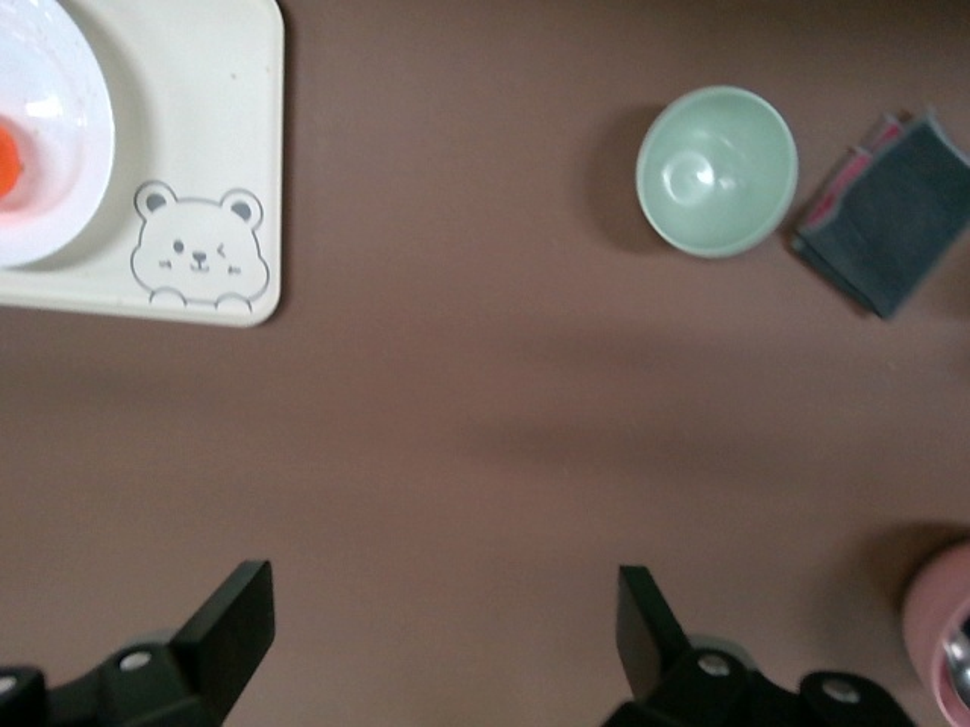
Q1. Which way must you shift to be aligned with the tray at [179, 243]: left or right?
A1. left

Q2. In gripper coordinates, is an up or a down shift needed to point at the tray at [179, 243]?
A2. up

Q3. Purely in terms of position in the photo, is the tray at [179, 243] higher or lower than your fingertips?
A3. higher

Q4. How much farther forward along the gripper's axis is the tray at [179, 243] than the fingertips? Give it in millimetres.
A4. 342 mm

